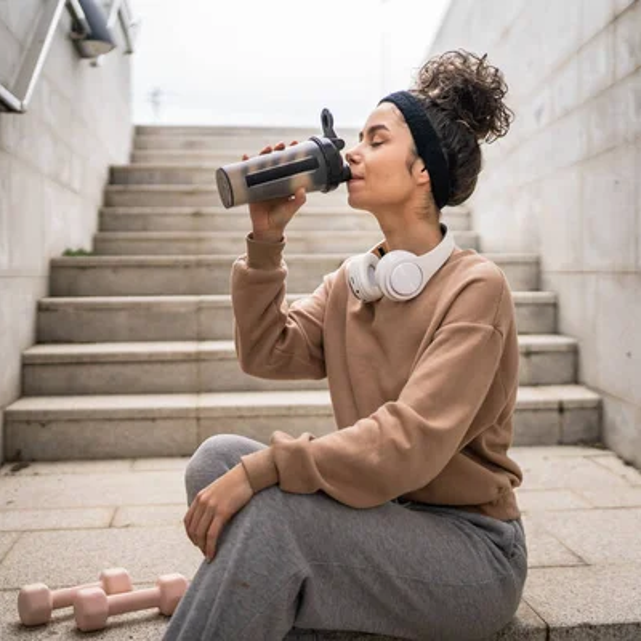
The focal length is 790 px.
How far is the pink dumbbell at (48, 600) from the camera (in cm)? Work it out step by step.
Endpoints: (16, 608), (132, 585)
True size: about 25.5 cm
Size in the image = sqrt((132 - 16)^2 + (608 - 585)^2) = 118 px
Distance from the camera = focal length * true size / size in the image = 790 * 25.5 / 118 = 170.7 cm
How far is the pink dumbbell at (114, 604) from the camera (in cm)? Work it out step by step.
Endpoints: (73, 612), (186, 589)
True size: about 25.3 cm
Size in the image = sqrt((186 - 73)^2 + (612 - 589)^2) = 115 px
Distance from the camera = focal length * true size / size in the image = 790 * 25.3 / 115 = 173.8 cm
